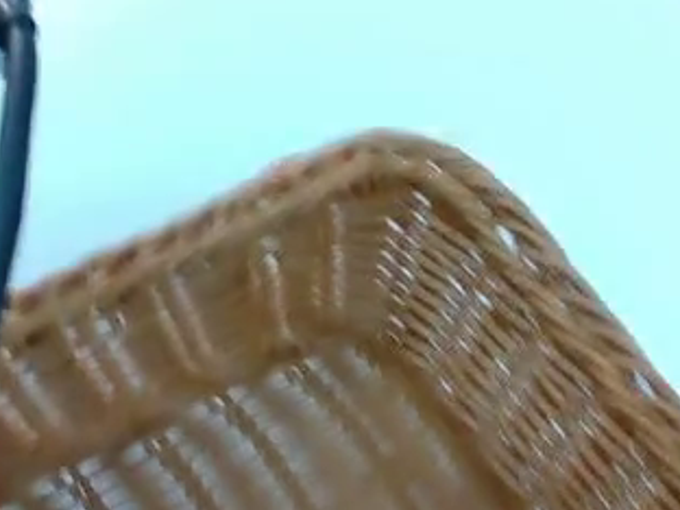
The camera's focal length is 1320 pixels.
> If I'm looking through this camera, how far away is pixel 504,476, in centimetres?
It's about 49.3cm away.
> Could you estimate how far pixel 493,463 is from the camera, in centimetres?
Close to 49.6cm.
> How far is pixel 155,90 from where the picture was taken, in centimetres?
Roughly 66.6cm from the viewpoint.
> What is the depth value of pixel 149,147, in centimetres?
About 64.3cm from the camera.
